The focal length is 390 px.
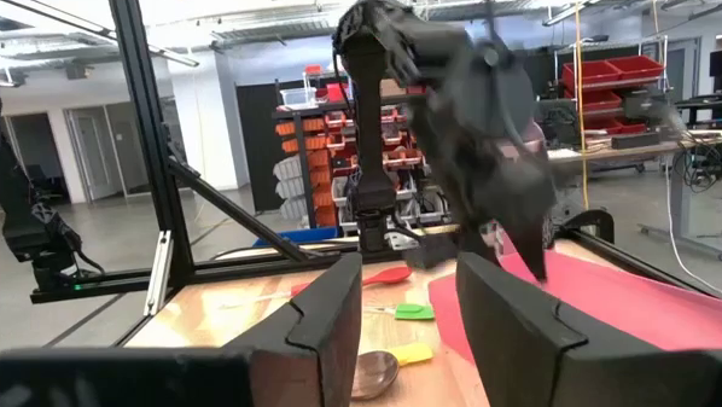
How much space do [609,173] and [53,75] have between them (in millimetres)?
6924

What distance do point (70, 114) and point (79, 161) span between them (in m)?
0.571

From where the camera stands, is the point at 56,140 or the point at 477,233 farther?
the point at 56,140

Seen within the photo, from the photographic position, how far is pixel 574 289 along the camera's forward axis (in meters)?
0.431

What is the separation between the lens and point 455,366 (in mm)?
399

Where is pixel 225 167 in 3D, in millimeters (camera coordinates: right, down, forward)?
(-1774, -474, 5135)

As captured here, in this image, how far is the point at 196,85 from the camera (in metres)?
4.974

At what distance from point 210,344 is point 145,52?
1.581ft

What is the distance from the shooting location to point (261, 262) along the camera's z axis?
0.749 metres

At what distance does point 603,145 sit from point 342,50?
2353mm

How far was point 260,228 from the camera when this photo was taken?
70.8 cm

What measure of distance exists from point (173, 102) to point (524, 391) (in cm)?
565.6

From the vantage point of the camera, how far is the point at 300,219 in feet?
9.779

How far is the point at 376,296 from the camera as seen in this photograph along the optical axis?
0.580 m

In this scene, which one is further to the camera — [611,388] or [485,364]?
[485,364]

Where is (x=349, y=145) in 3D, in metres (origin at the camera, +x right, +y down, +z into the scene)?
(-0.077, -0.398, 2.685)

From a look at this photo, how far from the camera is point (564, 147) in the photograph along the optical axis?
8.456ft

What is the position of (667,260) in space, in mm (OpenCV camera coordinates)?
(1970, 366, 2434)

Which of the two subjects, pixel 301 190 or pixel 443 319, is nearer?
pixel 443 319

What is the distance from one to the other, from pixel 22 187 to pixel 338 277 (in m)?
0.807

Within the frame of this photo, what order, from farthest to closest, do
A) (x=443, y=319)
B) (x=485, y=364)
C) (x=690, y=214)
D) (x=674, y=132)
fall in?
(x=690, y=214) > (x=674, y=132) > (x=443, y=319) > (x=485, y=364)

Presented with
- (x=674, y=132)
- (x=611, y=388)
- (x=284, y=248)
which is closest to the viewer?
(x=611, y=388)

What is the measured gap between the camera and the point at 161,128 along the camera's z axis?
0.662 meters
